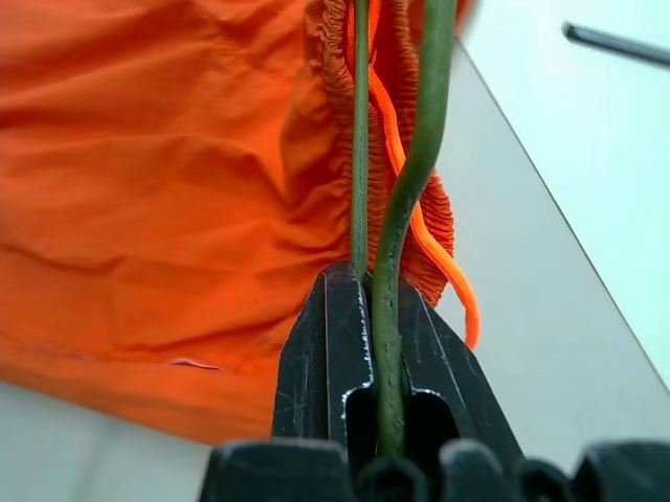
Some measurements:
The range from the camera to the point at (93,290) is 0.20 m.
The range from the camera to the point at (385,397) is 0.06 m.
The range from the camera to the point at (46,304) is 0.19 m.
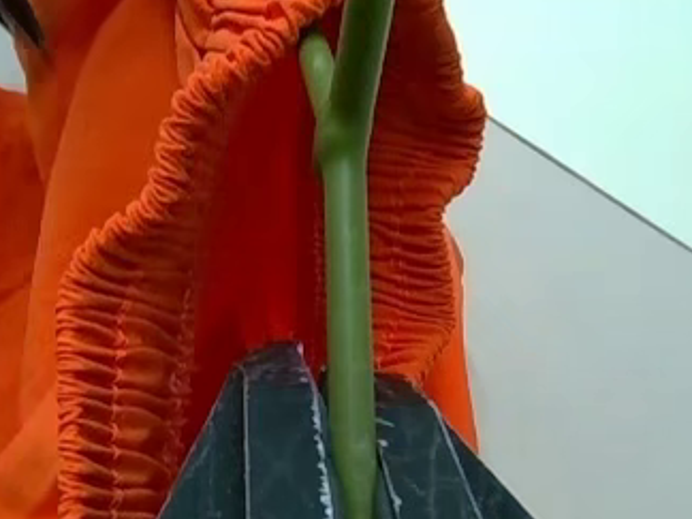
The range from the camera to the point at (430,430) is 0.08 m.
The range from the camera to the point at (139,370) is 0.10 m.
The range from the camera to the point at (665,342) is 0.30 m.
